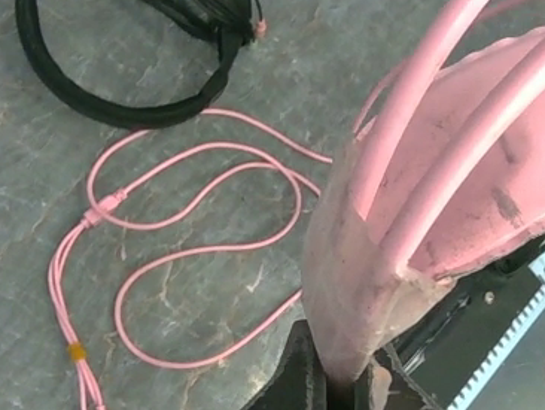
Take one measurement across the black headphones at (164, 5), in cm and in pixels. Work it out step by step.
Physical size ~ 17.0 cm
Edges: (15, 15), (257, 0)
Size in pixels = sqrt((257 - 15)**2 + (15 - 0)**2) = 242 px
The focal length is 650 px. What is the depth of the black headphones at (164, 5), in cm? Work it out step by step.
Depth = focal length * physical size / size in pixels = 650 * 17.0 / 242 = 45.7 cm
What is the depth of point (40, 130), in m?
0.460
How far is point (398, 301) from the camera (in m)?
0.105
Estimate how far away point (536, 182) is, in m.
0.106
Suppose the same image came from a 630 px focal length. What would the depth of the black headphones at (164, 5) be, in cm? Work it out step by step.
Depth = focal length * physical size / size in pixels = 630 * 17.0 / 242 = 44.3 cm
